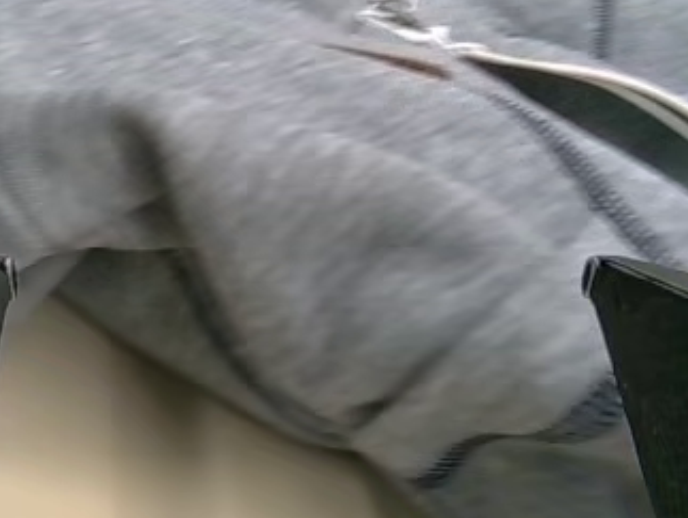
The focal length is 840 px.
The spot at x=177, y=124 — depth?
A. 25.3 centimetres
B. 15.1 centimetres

B

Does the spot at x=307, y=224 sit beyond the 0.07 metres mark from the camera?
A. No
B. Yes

B

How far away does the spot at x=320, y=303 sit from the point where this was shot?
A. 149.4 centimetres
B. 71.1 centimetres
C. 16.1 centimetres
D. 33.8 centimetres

C

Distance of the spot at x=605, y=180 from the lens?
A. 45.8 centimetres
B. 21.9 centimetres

B

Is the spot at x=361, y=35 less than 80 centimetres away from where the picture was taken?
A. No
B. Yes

B

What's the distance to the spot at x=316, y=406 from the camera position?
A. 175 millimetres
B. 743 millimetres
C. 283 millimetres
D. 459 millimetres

A

